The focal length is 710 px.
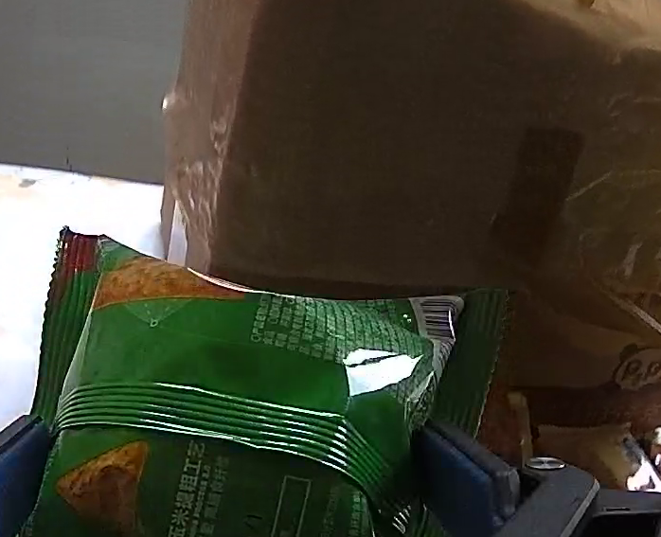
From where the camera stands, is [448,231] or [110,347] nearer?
[110,347]

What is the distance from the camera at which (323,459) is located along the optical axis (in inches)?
4.42

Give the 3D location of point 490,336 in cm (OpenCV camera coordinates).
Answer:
(3.6, 1.5, 15.8)

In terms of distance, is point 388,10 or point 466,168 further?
point 466,168

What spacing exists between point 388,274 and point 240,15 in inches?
4.38

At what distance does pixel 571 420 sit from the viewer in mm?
355

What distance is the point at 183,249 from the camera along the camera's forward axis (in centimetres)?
34.7

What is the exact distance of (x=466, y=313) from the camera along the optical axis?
0.511ft

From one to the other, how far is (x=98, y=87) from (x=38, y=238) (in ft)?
3.572

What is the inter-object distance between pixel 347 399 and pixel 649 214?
22.0 centimetres

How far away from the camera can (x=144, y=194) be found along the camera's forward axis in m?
0.490

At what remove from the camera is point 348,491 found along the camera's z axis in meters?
0.112

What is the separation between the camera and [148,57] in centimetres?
138.5

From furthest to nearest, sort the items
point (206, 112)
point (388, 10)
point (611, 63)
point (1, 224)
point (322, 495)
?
point (1, 224) > point (206, 112) > point (611, 63) > point (388, 10) > point (322, 495)

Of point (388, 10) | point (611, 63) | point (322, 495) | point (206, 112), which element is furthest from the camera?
point (206, 112)

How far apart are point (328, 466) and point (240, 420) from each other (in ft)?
0.053

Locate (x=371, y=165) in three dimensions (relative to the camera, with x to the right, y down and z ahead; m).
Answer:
(0.015, -0.036, 0.248)

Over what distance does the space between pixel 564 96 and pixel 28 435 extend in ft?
0.696

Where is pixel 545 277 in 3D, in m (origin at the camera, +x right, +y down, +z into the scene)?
(0.092, 0.004, 0.292)

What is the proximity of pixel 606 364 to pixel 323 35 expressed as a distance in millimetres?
221

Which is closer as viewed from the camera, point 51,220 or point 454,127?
point 454,127

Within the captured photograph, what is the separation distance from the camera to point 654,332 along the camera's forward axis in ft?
1.092

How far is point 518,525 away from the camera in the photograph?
85mm
